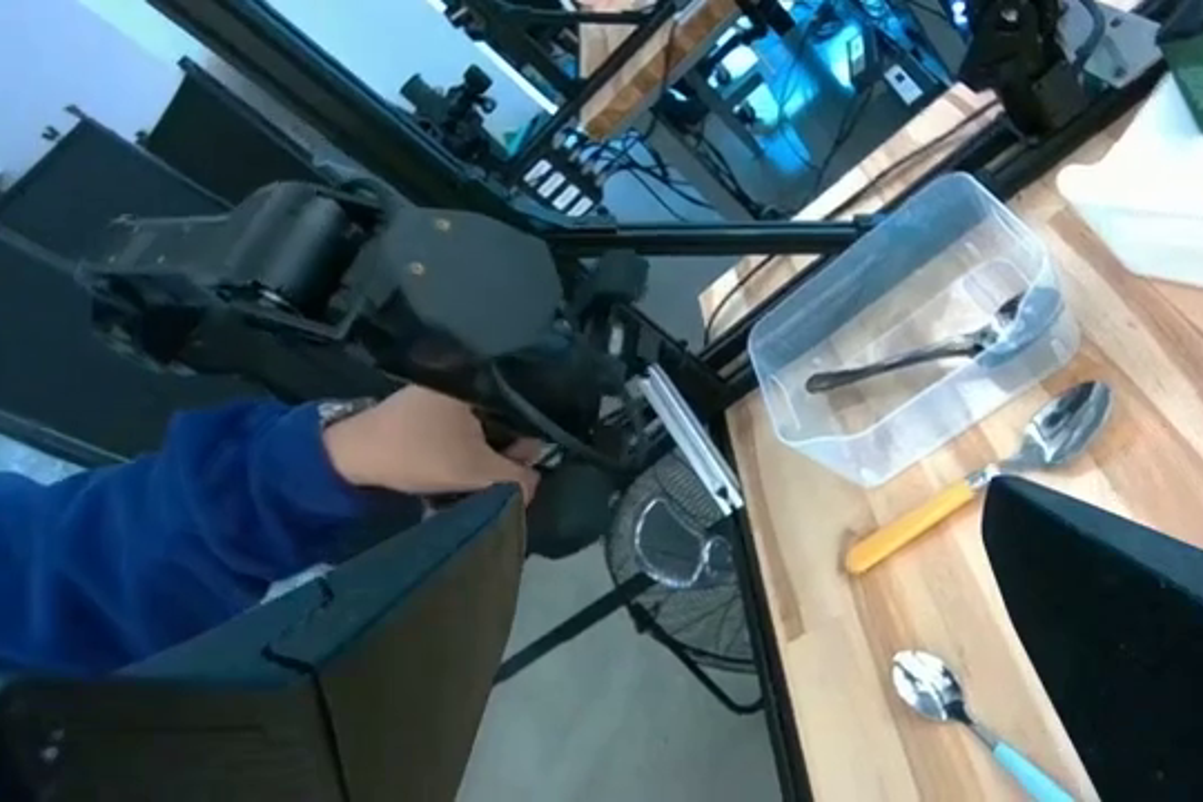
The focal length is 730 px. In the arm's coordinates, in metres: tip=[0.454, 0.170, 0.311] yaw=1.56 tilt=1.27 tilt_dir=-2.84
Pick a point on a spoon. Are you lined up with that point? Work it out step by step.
Spoon: at (1070, 419)
Going straight down, the gripper lands: right of the image
Offset right in the image ~ -0.009 m
Offset up in the image ~ 0.216 m
Image right, in the arm's axes = (cos(yaw), sin(yaw)) = (cos(1.56), sin(1.56)) = (0.011, 1.000)
Image up, in the arm's axes = (-sin(yaw), cos(yaw)) = (-1.000, 0.011)
Move = offset right * image right + offset up * image up = -0.009 * (0.011, 1.000) + 0.216 * (-1.000, 0.011) = (-0.216, -0.007) m
Goal = tip + move = (0.454, 0.170) + (-0.216, -0.007) = (0.238, 0.163) m
Distance to move = sqrt((-0.216)**2 + (-0.007)**2) = 0.216 m
Lined up (within 0.02 m)? 0.216 >= 0.02, so no
